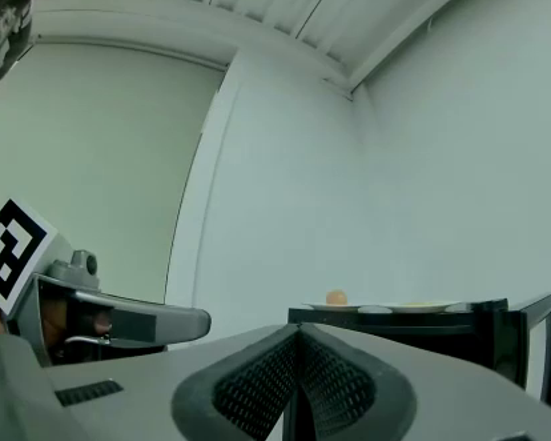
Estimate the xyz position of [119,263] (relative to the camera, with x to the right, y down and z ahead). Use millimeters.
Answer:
(-751, 196, 847)

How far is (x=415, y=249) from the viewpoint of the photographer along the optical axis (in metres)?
0.91

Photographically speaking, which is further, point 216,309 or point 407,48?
point 407,48

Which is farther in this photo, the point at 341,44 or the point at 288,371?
the point at 341,44

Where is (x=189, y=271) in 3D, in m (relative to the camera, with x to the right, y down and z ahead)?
(-0.323, 0.186, 0.725)

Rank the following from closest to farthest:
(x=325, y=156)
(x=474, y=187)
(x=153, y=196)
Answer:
(x=474, y=187)
(x=153, y=196)
(x=325, y=156)

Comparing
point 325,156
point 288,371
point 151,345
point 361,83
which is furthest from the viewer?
point 361,83

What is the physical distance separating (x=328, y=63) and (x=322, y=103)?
487mm

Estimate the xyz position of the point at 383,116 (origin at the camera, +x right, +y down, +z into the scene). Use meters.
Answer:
(0.777, -0.777, 1.254)

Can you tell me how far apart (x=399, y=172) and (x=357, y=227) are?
44.3 centimetres

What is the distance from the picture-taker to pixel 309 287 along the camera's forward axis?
0.88 meters

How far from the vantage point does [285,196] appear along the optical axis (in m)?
0.98

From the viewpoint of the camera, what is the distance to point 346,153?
1.28 metres

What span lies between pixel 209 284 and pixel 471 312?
0.77 m

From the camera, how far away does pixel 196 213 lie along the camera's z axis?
2.618ft

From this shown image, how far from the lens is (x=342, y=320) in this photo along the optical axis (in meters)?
0.33

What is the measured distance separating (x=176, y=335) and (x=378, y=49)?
1.96 m

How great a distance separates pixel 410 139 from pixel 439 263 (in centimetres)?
76.7

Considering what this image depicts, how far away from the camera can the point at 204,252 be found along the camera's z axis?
0.77 meters

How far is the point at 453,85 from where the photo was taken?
2.498 ft

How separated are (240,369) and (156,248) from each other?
1.05 meters

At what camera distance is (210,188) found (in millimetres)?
857
